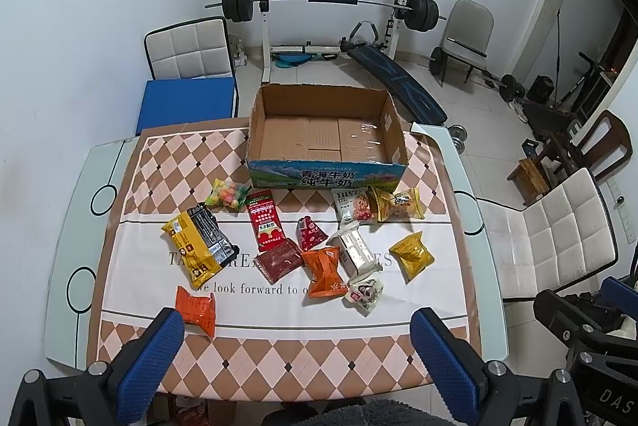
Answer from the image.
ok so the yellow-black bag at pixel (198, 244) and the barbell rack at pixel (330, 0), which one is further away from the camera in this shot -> The barbell rack is the farther one.
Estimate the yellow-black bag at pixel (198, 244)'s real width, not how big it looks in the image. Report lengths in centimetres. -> Roughly 9.9cm.
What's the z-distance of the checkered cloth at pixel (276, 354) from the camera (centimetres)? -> It's roughly 47.7cm from the lens.
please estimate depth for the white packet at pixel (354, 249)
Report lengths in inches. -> The camera is 21.1in from the white packet at pixel (354, 249).
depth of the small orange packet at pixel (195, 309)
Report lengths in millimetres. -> Around 472mm.
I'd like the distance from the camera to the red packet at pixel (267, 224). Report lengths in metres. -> Around 0.584m.
